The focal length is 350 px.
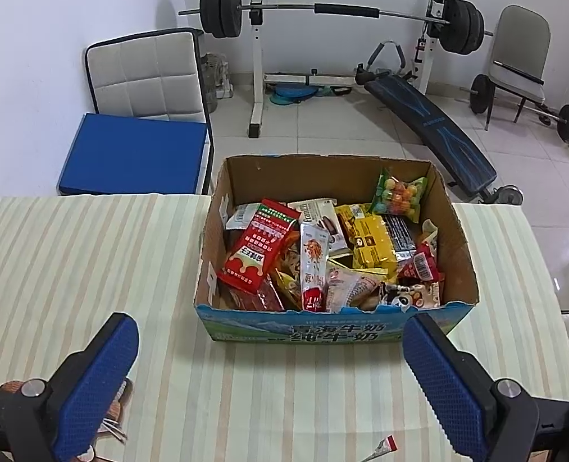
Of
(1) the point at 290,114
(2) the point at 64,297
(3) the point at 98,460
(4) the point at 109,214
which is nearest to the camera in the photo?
(3) the point at 98,460

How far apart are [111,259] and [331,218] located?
37.3 centimetres

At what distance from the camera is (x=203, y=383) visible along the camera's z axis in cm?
41.7

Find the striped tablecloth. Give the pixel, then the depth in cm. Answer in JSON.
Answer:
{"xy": [52, 284], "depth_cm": 49.6}

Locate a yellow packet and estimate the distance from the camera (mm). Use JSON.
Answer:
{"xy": [370, 247], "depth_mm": 488}

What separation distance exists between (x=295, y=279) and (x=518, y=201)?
158.5 cm

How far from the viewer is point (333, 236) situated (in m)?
0.52

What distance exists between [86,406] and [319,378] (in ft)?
1.30

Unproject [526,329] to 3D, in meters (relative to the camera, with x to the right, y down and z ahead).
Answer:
(0.397, 0.164, 0.445)

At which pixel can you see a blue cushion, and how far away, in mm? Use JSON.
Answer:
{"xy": [136, 155], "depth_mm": 957}

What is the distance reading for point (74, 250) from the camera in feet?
1.77

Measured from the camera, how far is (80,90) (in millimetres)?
927

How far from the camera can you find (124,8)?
1.09 metres

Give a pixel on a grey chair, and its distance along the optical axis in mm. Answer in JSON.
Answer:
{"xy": [520, 54], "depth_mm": 1640}

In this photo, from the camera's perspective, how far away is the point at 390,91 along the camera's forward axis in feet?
5.95

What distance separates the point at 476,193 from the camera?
5.054 ft

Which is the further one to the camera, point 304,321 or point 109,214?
point 109,214

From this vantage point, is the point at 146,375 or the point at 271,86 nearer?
the point at 146,375

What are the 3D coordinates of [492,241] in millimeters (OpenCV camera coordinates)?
(383, 23, 551)

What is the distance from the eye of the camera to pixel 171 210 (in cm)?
59.9

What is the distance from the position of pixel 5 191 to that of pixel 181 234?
21.12 inches

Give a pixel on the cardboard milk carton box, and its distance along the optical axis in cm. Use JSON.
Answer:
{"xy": [335, 331], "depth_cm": 40.1}

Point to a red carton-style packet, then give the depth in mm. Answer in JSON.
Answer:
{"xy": [258, 254], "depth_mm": 472}
